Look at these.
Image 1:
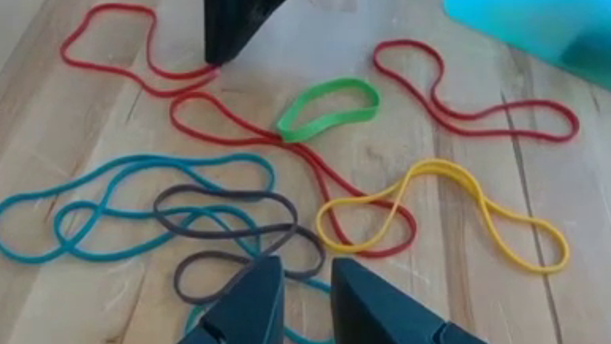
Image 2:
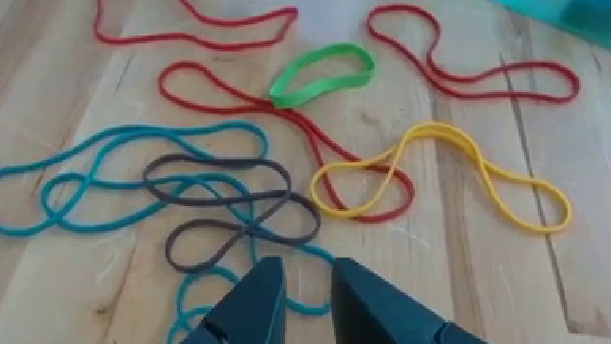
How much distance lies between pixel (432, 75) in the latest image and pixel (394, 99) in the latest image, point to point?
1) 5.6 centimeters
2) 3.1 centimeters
2
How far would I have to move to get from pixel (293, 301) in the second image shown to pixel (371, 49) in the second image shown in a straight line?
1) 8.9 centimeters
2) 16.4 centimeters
2
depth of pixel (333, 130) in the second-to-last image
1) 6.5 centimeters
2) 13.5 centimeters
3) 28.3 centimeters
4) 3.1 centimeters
3
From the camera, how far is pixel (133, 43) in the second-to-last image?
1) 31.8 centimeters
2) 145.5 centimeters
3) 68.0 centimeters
1
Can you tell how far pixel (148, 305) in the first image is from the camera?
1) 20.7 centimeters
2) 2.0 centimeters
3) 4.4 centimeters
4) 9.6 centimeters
1
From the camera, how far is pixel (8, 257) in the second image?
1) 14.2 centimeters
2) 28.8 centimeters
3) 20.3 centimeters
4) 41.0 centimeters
3
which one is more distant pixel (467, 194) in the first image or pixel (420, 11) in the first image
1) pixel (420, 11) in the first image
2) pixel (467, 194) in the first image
1
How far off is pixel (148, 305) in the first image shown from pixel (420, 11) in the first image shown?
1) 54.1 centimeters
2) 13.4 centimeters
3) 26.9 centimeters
3
